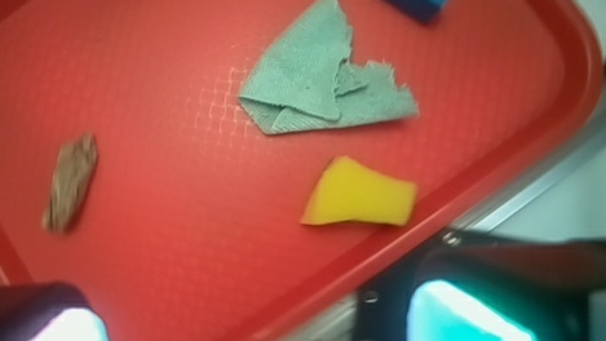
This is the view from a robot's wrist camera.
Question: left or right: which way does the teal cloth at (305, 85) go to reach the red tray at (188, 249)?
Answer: Left

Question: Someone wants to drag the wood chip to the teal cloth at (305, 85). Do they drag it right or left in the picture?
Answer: Right

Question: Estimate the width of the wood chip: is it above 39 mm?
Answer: Nope

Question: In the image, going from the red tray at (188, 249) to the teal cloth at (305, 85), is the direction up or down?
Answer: Up

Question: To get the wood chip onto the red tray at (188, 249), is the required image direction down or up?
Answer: Down

